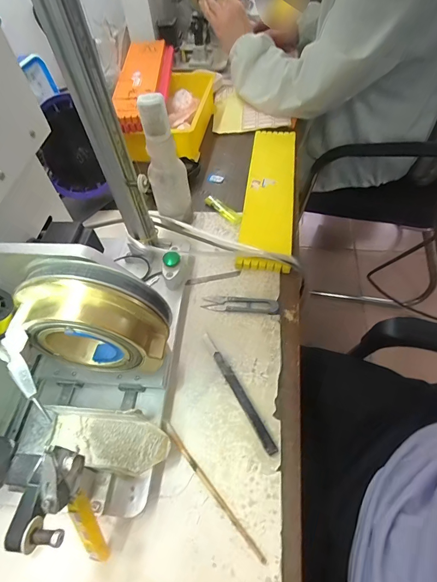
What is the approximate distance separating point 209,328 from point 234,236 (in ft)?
0.55

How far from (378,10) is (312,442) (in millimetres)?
783

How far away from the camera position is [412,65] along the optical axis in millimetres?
629

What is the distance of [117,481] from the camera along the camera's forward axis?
304 millimetres

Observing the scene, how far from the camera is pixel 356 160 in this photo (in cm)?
75.0

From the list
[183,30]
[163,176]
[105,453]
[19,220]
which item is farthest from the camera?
[183,30]

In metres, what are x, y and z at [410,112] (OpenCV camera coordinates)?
(0.463, -0.430, 0.775)

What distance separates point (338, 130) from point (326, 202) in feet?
0.71

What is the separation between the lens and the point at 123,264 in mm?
463

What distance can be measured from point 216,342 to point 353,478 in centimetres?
23.7

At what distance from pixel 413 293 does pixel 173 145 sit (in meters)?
1.01

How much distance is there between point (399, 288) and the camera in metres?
1.12

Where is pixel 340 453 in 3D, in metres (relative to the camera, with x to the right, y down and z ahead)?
(0.153, 0.205, 0.404)

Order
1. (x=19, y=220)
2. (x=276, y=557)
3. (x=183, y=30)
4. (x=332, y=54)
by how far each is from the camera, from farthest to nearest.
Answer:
1. (x=183, y=30)
2. (x=332, y=54)
3. (x=19, y=220)
4. (x=276, y=557)

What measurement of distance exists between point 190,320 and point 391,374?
0.31 metres

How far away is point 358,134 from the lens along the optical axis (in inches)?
31.48

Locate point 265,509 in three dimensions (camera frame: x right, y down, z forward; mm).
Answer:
(44, 207, 304)

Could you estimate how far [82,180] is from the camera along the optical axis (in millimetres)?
494

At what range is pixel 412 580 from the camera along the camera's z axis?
0.910ft

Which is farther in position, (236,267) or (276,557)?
(236,267)

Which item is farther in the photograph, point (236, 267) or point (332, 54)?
point (332, 54)

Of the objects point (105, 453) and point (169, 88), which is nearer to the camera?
point (105, 453)

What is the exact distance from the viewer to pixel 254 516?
0.991ft
